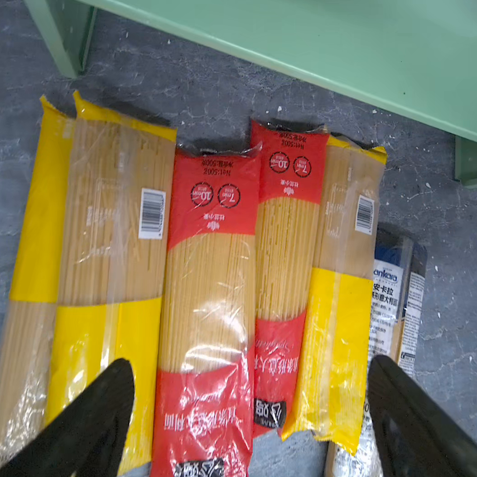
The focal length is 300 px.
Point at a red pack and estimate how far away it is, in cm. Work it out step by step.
Pixel: (208, 275)
Edges: (162, 313), (254, 318)
Size in the image = √((254 - 162)² + (318 - 313)²) = 92 px
Actual size ≈ 8.0 cm
Depth = focal length · actual size / size in the image = 300 · 8.0 / 92 = 26.1 cm
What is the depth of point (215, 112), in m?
0.319
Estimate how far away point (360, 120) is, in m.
0.386
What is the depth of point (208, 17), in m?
0.192
